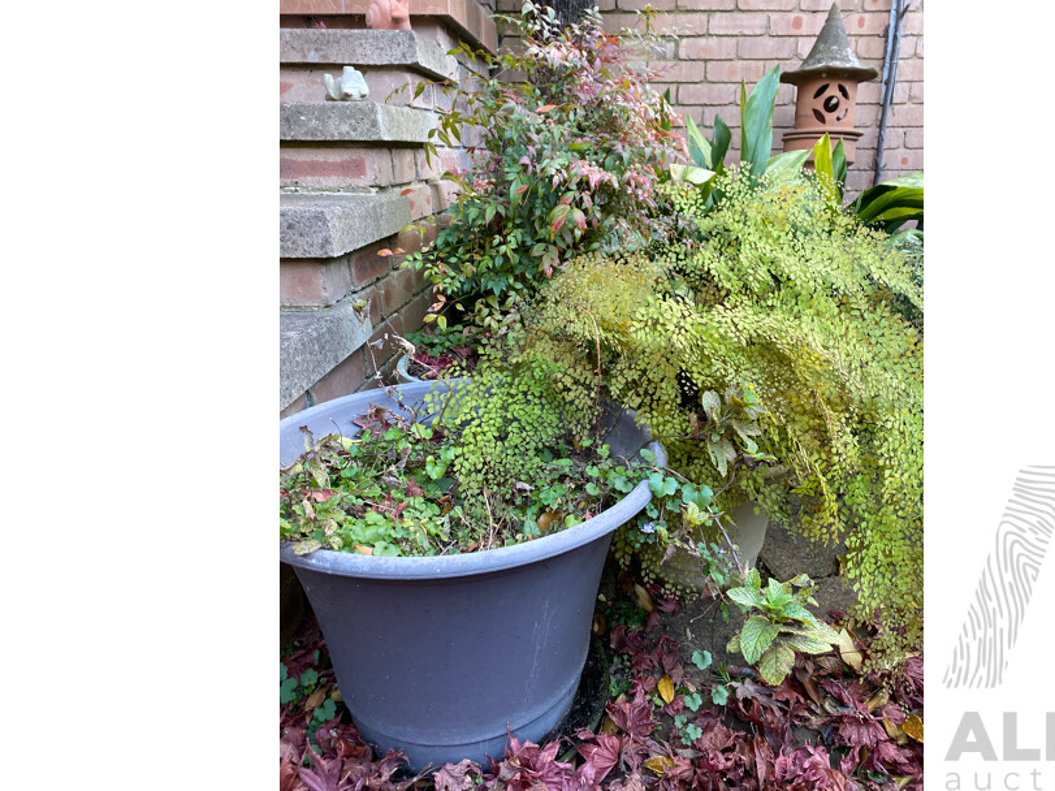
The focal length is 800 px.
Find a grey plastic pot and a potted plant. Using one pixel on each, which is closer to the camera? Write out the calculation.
Grey plastic pot: pixel (457, 619), depth ~ 99.2 cm
Potted plant: pixel (764, 377), depth ~ 115.1 cm
Compare the depths: 99.2 < 115.1
Answer: grey plastic pot
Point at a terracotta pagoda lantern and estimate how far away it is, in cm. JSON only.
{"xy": [827, 91], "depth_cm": 251.6}
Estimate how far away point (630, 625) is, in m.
1.39
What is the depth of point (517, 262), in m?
1.42
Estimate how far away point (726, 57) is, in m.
2.68
